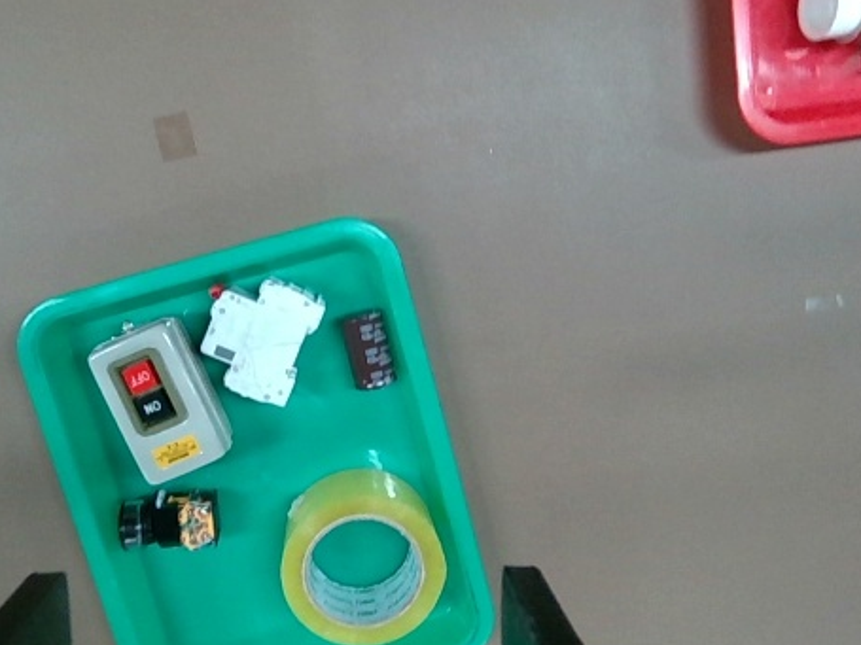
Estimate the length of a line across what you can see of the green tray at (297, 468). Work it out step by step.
Actual size ~ 26.0 cm
Edges: (78, 529), (445, 428)
Size in pixels = sqrt((445 - 78)**2 + (529 - 428)**2) = 381 px
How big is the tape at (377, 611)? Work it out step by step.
Actual size ~ 11.9 cm
Edges: (326, 477), (391, 641)
Size in pixels = sqrt((391 - 326)**2 + (641 - 477)**2) = 176 px
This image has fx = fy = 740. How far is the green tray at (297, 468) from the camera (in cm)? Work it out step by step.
Distance from the camera = focal length * actual size / size in pixels = 740 * 26.0 / 381 = 50.5 cm
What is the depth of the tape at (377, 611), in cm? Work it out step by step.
Distance from the camera = focal length * actual size / size in pixels = 740 * 11.9 / 176 = 50.0 cm
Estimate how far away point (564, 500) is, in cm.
53.9
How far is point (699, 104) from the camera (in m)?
0.500
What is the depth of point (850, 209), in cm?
51.3
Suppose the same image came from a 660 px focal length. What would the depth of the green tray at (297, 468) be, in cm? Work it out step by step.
Distance from the camera = focal length * actual size / size in pixels = 660 * 26.0 / 381 = 45.0 cm
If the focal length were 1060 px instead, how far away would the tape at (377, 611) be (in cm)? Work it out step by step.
Distance from the camera = focal length * actual size / size in pixels = 1060 * 11.9 / 176 = 71.7 cm
